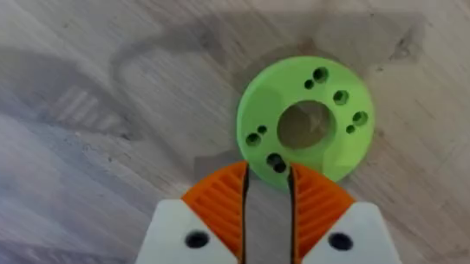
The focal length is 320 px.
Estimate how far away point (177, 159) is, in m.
0.224
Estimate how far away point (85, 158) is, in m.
0.220
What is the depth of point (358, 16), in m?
0.200
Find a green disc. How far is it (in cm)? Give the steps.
Location: (303, 78)
Edge pixels: (237, 130), (372, 110)
Size in the image = sqrt((372 - 237)**2 + (130 - 110)**2) = 136 px
True size ~ 8.7 cm
Depth = focal length * true size / size in the image = 320 * 8.7 / 136 = 20.5 cm
